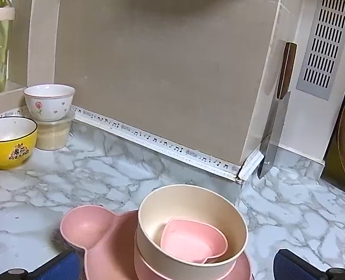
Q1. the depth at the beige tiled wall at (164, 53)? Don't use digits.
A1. fifty-two centimetres

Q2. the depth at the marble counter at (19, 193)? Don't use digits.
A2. forty-six centimetres

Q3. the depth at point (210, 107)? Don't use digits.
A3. fifty-one centimetres

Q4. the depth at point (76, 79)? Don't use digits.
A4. sixty-five centimetres

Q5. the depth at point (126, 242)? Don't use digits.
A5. thirty-five centimetres

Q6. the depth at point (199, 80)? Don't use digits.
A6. fifty-one centimetres

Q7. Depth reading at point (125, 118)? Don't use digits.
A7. sixty-one centimetres

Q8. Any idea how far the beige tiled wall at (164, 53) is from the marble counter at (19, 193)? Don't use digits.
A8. thirty-five centimetres

